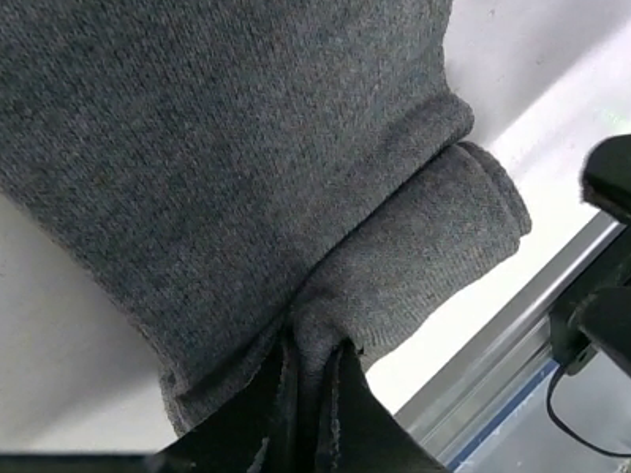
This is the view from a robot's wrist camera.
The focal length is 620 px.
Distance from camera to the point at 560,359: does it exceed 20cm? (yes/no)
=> Yes
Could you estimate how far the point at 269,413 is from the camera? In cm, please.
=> Approx. 9.3cm
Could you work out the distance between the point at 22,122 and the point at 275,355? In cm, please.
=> Approx. 6.8cm
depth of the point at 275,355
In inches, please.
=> Approx. 4.9in
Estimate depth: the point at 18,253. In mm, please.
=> Approx. 101mm
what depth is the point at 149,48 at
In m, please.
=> Approx. 0.078m
